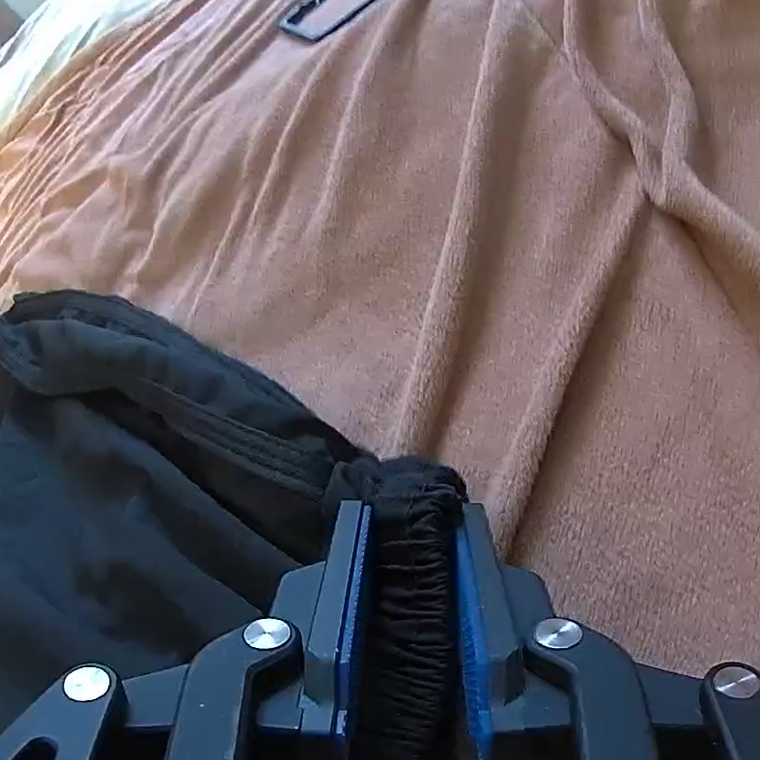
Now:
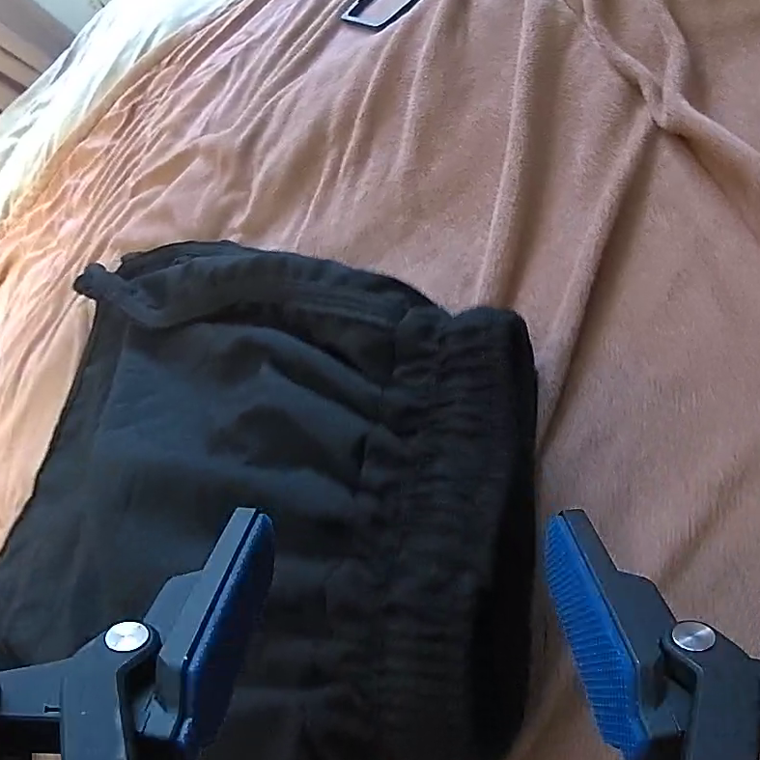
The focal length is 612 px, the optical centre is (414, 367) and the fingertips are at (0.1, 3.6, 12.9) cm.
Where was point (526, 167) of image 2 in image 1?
[475, 244]
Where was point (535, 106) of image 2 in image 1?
[492, 158]
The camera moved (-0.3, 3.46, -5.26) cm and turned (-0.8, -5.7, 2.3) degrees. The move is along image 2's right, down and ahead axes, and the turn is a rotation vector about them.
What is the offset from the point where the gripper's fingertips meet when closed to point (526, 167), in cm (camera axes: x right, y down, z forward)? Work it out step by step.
In image 1: (475, 244)
Lens distortion: too large to triangulate
Depth by eye: about 20.6 cm
Right of the camera: about 4.0 cm
Down from the camera: about -7.1 cm
Offset = (right, down, depth) - fingertips = (4.0, -7.1, 20.6) - (0.1, 3.6, 12.9) = (3.9, -10.7, 7.7) cm
Would the fingertips close on that exact spot? no
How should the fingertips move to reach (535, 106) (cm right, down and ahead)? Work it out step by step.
In image 1: (492, 158)
Lens distortion: too large to triangulate
Depth by eye: about 21.7 cm
Right of the camera: about 4.6 cm
Down from the camera: about -10.0 cm
Offset = (right, down, depth) - fingertips = (4.6, -10.0, 21.7) - (0.1, 3.6, 12.9) = (4.5, -13.6, 8.8) cm
Would the fingertips close on that exact spot? no
